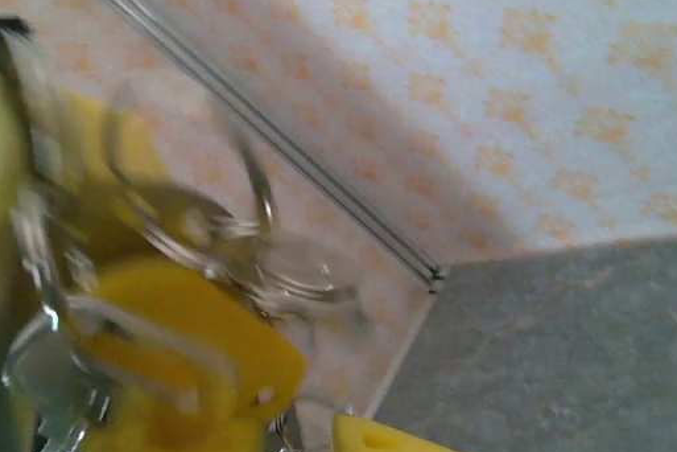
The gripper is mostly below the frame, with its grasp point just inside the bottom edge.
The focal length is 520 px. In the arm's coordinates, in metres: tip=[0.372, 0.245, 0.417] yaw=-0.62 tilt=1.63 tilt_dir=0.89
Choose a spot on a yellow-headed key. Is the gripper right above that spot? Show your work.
Yellow-headed key: pixel (193, 328)
Where the gripper would land: below the picture
Gap right in the picture ≈ 0.011 m
Gap up in the picture ≈ -0.010 m (measured parallel to the ground, though from here the point appears above the landing spot)
Picture right, in the arm's axes = (cos(yaw), sin(yaw)) = (cos(-0.62), sin(-0.62)) = (0.814, -0.581)
Picture up, in the arm's axes = (-sin(yaw), cos(yaw)) = (0.581, 0.814)
Move = gap right × picture right + gap up × picture up = 0.011 × (0.814, -0.581) + (-0.010) × (0.581, 0.814) = (0.003, -0.015) m
Target = tip + move = (0.372, 0.245) + (0.003, -0.015) = (0.375, 0.230) m
Distance to move = √(0.003² + (-0.015)²) = 0.015 m
Lined up (within 0.02 m)? 0.015 < 0.02, so yes
